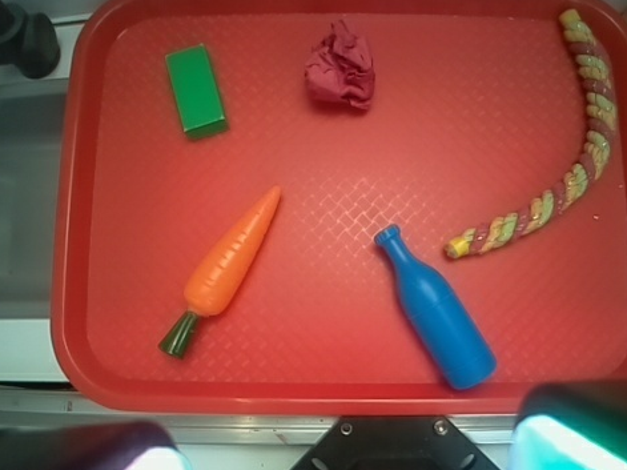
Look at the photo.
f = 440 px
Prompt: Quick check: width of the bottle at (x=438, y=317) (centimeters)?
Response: about 3.5 cm

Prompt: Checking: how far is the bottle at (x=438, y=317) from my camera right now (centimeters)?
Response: about 28.7 cm

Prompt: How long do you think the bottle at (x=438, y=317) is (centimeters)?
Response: about 12.2 cm

